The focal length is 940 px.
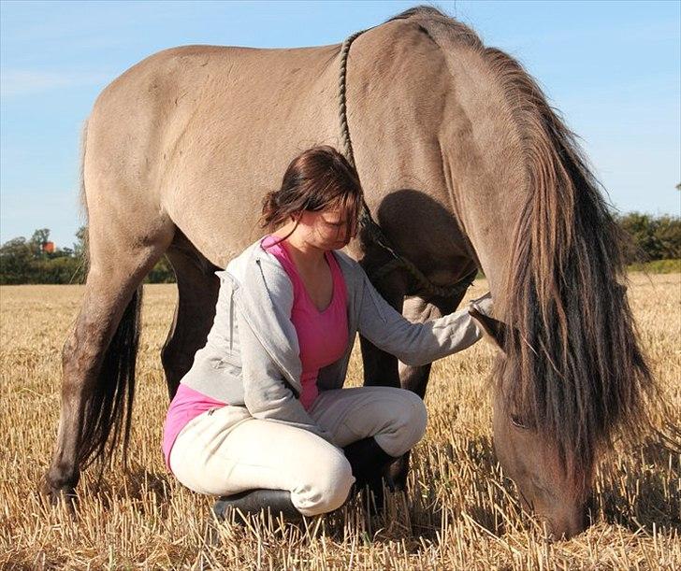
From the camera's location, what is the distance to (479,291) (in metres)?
24.5

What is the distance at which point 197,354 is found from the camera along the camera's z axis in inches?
153

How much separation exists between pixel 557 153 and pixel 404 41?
110 cm

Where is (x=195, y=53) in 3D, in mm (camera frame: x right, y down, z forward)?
(-860, -1371, 5547)

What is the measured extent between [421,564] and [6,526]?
2091 millimetres

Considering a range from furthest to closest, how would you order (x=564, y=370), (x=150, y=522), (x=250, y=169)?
1. (x=250, y=169)
2. (x=150, y=522)
3. (x=564, y=370)

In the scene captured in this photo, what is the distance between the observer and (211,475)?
11.9 feet

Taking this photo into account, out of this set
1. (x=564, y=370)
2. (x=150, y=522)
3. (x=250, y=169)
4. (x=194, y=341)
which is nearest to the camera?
(x=564, y=370)

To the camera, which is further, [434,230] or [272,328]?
[434,230]

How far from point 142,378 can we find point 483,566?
6146 mm

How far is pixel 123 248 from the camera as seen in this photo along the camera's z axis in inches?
214

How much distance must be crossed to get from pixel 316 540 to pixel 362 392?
2.19 feet

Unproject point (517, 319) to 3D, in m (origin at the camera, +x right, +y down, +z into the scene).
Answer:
(0.63, 0.12, 3.34)

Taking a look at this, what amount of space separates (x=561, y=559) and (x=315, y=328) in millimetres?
1239

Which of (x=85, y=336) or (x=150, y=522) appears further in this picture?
(x=85, y=336)

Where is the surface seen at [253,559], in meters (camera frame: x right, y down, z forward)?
(-0.31, 0.96, 3.28)

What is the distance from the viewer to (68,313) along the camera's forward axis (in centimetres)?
2094

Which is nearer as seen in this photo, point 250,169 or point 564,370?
point 564,370

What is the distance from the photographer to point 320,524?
3615mm

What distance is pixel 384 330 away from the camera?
3.94 meters

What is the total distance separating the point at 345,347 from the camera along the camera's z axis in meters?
3.91

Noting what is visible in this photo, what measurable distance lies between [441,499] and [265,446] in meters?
1.08

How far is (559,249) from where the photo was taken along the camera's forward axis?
3.36 metres
